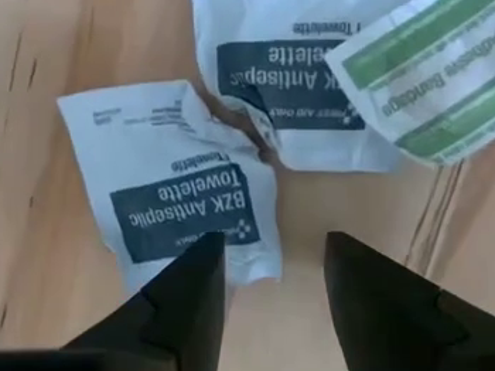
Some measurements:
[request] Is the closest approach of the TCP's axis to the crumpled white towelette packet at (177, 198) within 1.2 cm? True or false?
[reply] false
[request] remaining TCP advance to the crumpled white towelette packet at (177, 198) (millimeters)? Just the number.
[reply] 7
